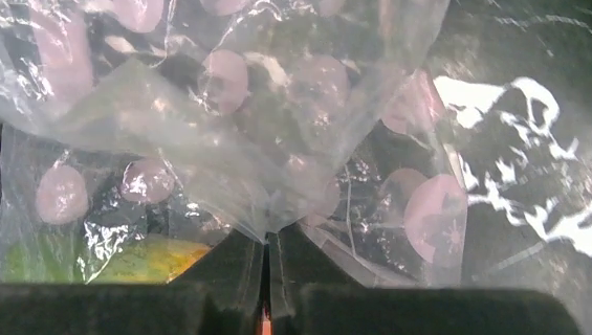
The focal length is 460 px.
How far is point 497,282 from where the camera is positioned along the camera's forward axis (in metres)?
0.188

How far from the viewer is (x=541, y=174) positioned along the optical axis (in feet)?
0.583

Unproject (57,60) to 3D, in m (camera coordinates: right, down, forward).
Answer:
(-0.105, -0.047, 0.192)

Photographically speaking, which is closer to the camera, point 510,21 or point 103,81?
point 510,21

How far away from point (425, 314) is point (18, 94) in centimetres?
21.8

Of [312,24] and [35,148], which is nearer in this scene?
[312,24]

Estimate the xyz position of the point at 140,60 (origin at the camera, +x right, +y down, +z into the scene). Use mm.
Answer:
(-67, -46, 190)

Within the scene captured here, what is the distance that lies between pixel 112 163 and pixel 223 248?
125mm

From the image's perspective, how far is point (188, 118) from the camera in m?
0.191

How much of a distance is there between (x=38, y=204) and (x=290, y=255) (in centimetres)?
17.2

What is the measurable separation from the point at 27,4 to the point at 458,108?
7.42 inches

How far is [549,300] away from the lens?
1.38 inches

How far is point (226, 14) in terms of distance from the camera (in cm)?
18.6

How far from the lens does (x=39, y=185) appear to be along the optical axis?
21.2 centimetres

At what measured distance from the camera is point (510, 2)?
16.8 cm

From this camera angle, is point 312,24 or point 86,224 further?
point 86,224

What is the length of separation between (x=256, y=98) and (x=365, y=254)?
7.9 centimetres

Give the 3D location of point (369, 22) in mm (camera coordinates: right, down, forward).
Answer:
(29, -58, 182)

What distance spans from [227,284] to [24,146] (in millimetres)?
183

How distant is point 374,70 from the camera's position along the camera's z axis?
0.184 metres

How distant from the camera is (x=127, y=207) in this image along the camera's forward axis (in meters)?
0.202
